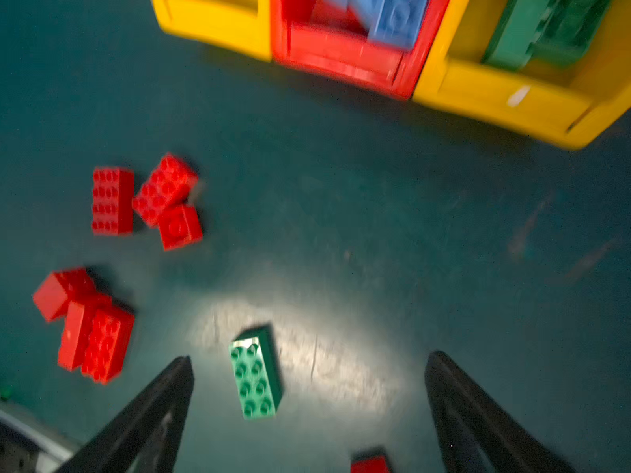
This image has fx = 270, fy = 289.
Question: Leave the leftmost of the two items and take the other. Which one gets taken, the red lego @ <112, 181> or the bright green lego @ <251, 353>?
Answer: The bright green lego.

Question: If this photo were flipped top-to-bottom, which side of the red lego @ <112, 181> would the bright green lego @ <251, 353> be on: right or left?
Answer: Right.

Question: Rotate this image 180 degrees: would the red lego @ <112, 181> then appear higher than the bright green lego @ <251, 353>?
Answer: No.

